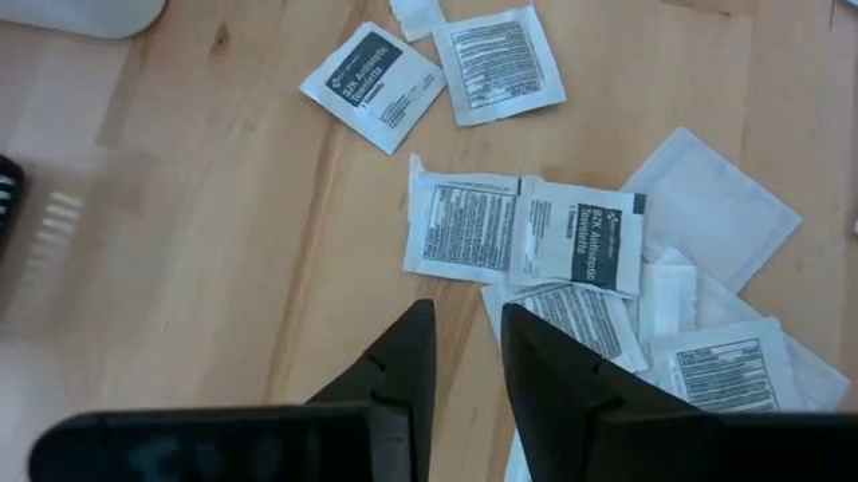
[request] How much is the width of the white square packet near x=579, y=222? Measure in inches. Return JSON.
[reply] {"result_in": 2.2}
